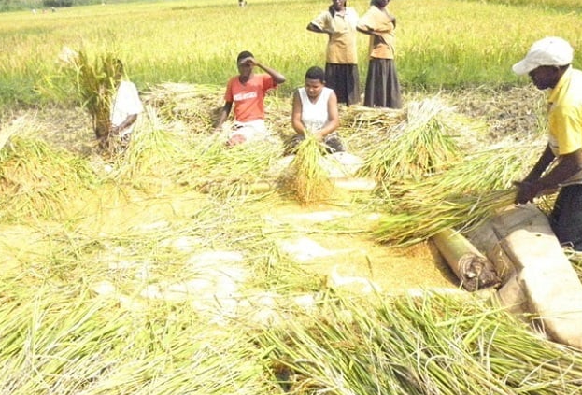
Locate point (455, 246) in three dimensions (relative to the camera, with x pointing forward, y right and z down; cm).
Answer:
(277, 95, 28)

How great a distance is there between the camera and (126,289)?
271 centimetres

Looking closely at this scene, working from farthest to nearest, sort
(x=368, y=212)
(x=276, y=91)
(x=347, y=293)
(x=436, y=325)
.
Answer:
(x=276, y=91)
(x=368, y=212)
(x=347, y=293)
(x=436, y=325)

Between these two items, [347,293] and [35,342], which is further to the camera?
[347,293]

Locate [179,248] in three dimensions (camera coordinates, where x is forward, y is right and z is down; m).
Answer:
(3.13, -0.73, 0.34)

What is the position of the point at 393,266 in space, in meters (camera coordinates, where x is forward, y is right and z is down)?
(2.93, 0.63, 0.42)

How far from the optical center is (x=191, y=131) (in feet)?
16.4

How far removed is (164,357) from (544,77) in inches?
88.2

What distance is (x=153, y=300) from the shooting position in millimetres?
2605

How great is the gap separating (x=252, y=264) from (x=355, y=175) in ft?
4.46

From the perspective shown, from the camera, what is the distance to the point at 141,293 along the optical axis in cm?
268

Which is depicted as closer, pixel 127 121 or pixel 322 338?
pixel 322 338

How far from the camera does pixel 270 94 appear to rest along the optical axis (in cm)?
656

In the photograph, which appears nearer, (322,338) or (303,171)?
(322,338)

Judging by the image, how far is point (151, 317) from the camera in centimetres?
238

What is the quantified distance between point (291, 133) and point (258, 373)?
3127mm

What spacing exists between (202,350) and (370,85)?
4080 mm

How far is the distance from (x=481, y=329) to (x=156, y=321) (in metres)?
1.52

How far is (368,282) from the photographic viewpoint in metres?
2.72

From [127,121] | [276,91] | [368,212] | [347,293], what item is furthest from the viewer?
[276,91]

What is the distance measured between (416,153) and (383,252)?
1.10 meters

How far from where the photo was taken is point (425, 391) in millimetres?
1761

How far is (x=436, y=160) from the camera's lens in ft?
12.4
